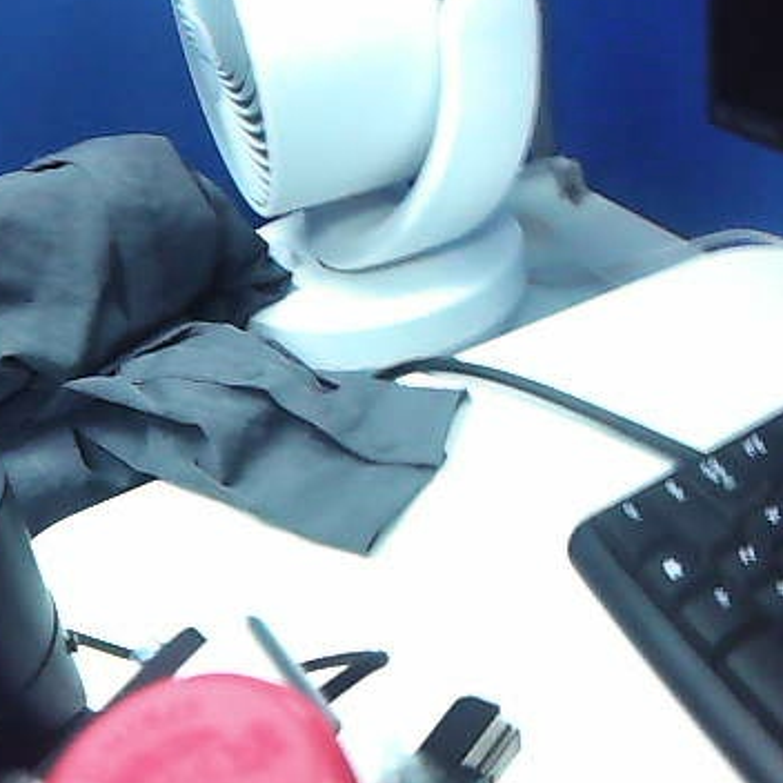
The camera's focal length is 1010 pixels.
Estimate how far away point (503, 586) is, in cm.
40.8
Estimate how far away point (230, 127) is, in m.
0.590
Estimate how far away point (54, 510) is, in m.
0.512
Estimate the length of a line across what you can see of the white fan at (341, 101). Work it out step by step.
Physical span ≈ 20.0 cm
Edge pixels: (211, 134), (541, 51)
Span in pixels = √((541 - 211)² + (134 - 51)²) = 340 px
